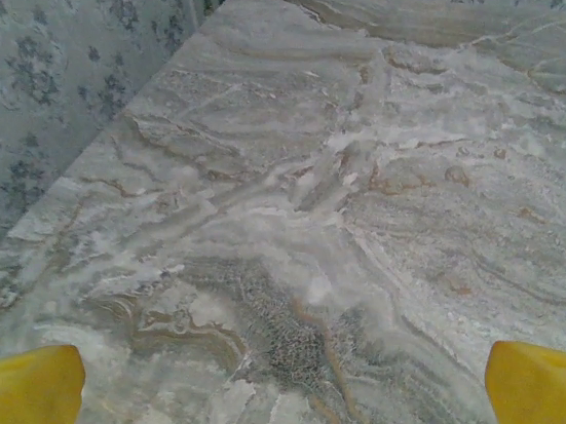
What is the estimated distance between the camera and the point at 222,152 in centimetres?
26.4

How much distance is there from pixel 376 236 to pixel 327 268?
3.3 centimetres

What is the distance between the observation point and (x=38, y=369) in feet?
0.254

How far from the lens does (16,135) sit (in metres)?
0.281

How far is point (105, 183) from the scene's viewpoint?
0.252 m

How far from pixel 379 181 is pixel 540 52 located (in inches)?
7.41

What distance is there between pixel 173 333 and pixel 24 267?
9.8 centimetres

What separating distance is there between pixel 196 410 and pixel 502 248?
0.538ft

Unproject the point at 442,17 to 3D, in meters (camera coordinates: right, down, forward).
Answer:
(0.139, -0.170, 0.353)

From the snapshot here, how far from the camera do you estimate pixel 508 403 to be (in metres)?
0.086

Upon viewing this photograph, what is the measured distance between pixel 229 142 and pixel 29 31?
162 mm

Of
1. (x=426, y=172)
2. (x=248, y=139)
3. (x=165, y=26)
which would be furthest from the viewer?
(x=165, y=26)

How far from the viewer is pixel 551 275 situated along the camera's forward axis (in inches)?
7.56

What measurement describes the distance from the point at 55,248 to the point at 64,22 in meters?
0.187

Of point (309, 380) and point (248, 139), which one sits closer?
point (309, 380)

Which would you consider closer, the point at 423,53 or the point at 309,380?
the point at 309,380

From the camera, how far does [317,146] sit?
0.856 ft

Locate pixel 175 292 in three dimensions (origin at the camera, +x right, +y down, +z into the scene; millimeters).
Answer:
(-54, 40, 200)

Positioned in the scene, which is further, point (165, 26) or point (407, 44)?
point (165, 26)

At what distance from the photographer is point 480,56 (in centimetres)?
31.1

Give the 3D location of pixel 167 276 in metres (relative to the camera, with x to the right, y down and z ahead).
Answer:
(-0.059, 0.033, 0.206)

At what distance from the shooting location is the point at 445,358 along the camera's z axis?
0.171m

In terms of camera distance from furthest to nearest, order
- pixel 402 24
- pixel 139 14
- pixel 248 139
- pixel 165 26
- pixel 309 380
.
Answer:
pixel 165 26
pixel 139 14
pixel 402 24
pixel 248 139
pixel 309 380
